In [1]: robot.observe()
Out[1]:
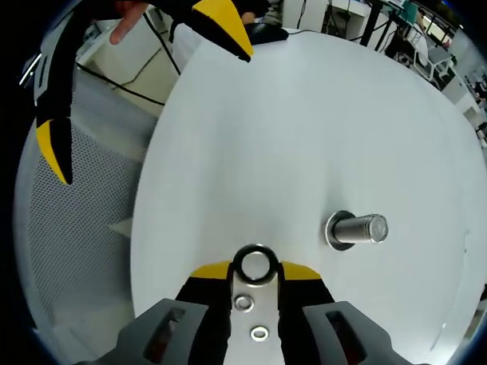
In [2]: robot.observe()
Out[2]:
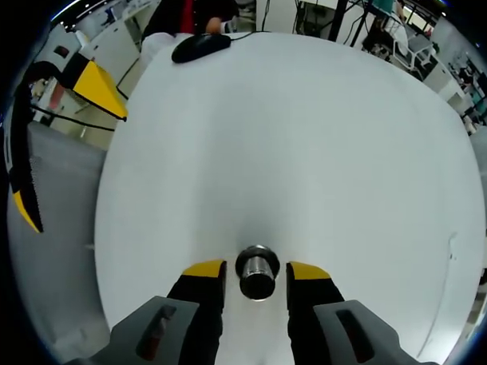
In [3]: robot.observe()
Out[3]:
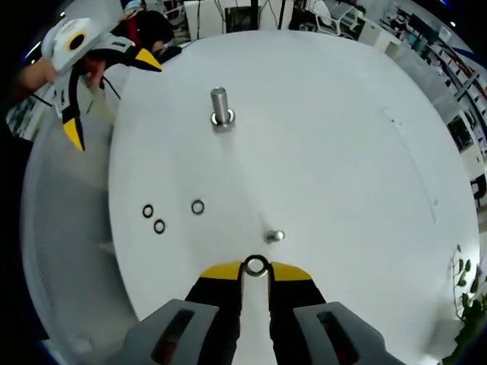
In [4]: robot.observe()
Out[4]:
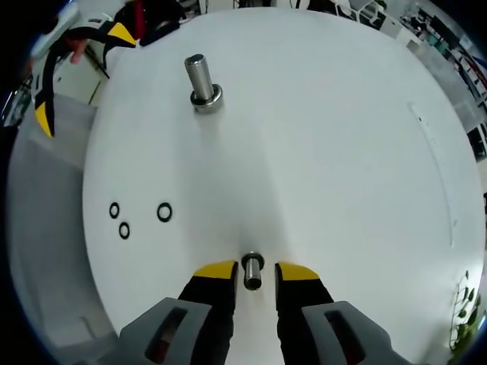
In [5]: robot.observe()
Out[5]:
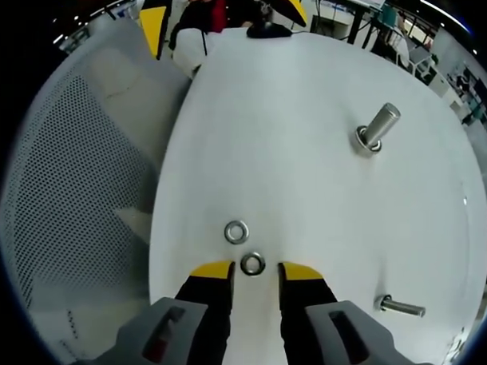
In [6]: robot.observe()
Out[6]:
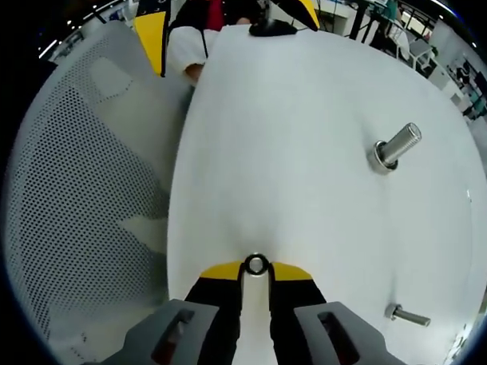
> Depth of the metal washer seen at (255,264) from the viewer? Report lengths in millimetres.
115 mm
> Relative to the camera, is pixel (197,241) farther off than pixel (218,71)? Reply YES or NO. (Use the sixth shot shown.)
NO
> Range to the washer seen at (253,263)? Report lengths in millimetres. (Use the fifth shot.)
116 mm
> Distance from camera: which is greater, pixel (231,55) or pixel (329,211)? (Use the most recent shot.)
pixel (231,55)
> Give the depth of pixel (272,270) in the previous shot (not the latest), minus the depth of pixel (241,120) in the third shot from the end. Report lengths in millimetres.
-56 mm
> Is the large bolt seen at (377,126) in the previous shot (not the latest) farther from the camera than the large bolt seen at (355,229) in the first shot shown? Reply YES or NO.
YES
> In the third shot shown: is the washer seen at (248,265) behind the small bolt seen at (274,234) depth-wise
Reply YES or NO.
NO
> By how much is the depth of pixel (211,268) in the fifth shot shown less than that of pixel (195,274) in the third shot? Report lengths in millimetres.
79 mm
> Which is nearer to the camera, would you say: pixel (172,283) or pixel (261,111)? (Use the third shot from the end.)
pixel (172,283)
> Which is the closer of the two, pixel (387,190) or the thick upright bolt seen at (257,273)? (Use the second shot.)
the thick upright bolt seen at (257,273)
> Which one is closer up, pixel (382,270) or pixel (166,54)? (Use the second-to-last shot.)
pixel (382,270)
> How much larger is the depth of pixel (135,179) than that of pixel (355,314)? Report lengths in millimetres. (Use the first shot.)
145 mm
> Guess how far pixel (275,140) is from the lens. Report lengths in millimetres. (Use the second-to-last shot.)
156 mm
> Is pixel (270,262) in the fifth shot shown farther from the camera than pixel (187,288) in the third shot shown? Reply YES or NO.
NO
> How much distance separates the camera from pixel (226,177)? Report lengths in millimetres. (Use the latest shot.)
143 mm
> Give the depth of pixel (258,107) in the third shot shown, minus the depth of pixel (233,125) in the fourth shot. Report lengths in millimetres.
86 mm
